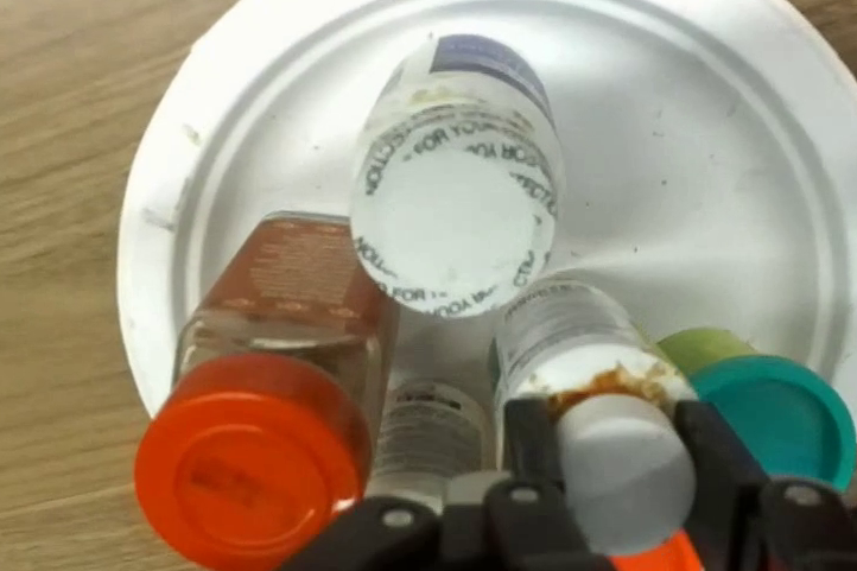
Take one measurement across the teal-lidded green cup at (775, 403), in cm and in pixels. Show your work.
Actual size ≈ 5.5 cm
Endpoints: (709, 328), (847, 484)
Size in the image = √((847 - 709)² + (484 - 328)²) = 208 px
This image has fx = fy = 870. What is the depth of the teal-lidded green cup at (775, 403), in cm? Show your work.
Distance = focal length · actual size / size in the image = 870 · 5.5 / 208 = 23.0 cm
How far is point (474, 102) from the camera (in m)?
0.167
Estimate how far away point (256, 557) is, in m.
0.169
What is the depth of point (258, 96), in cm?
22.3
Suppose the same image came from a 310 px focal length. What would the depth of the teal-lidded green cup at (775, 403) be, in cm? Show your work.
Distance = focal length · actual size / size in the image = 310 · 5.5 / 208 = 8.2 cm
